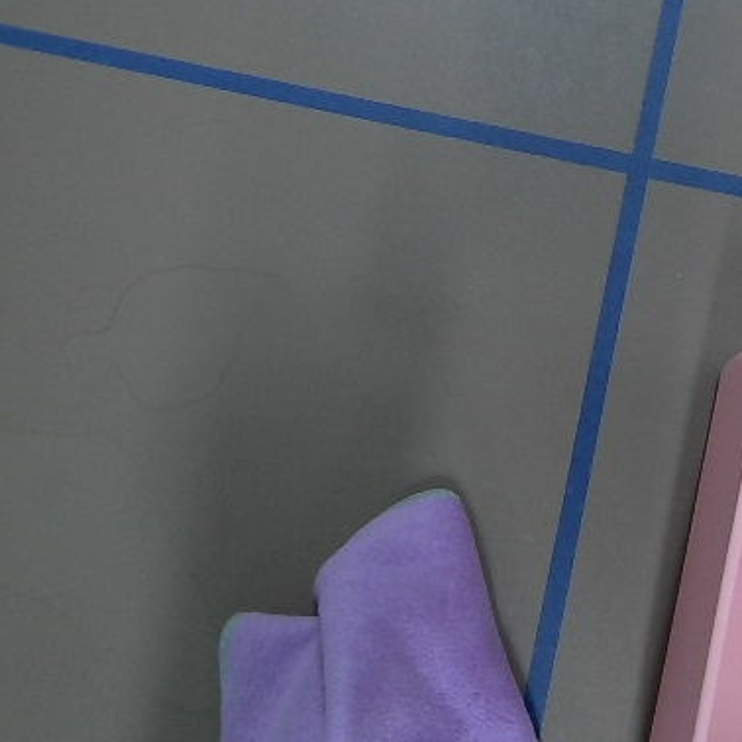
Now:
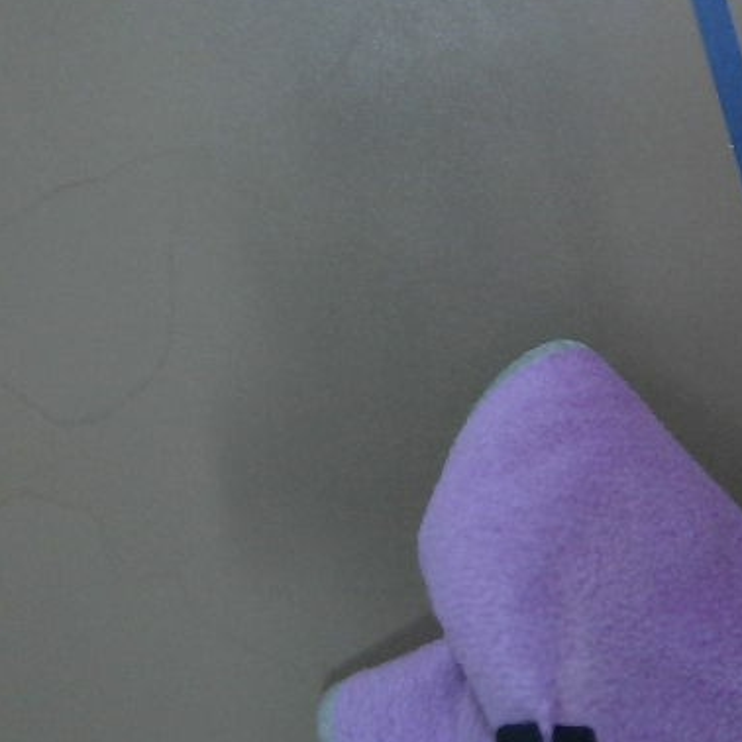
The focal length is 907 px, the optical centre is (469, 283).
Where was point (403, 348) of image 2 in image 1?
[346, 447]
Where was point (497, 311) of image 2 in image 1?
[407, 450]
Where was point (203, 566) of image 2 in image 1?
[186, 517]
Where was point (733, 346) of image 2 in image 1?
[524, 529]
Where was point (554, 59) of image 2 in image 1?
[505, 319]
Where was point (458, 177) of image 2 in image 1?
[420, 363]
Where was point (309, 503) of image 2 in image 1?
[258, 509]
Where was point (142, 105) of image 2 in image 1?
[261, 235]
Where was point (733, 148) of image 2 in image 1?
[579, 417]
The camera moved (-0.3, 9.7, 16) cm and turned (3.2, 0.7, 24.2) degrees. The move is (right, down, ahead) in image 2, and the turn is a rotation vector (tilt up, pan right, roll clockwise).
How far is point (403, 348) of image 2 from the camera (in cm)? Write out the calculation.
In image 1: (346, 447)
Lens distortion: small
Corrected for the turn = (346, 447) rotated by (-3.2, -0.7, -24.2) degrees = (423, 538)
Disparity in y = 538 − 348 = 190 px
Pixels from centre = 538 − 283 = 255 px
Depth = (focal length × move down − pixels from centre × move ahead) / disparity = (907 × 9.7 − 255 × 16) / 190 = (8797.9 − 4080) / 190 = 4717.9 / 190 = 24.8 cm
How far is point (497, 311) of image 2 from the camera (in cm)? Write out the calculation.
In image 1: (407, 450)
Lens distortion: small
Corrected for the turn = (407, 450) rotated by (-3.2, -0.7, -24.2) degrees = (481, 515)
Disparity in y = 515 − 311 = 204 px
Pixels from centre = 515 − 283 = 232 px
Depth = (focal length × move down − pixels from centre × move ahead) / disparity = (907 × 9.7 − 232 × 16) / 204 = (8797.9 − 3712) / 204 = 5085.9 / 204 = 24.9 cm
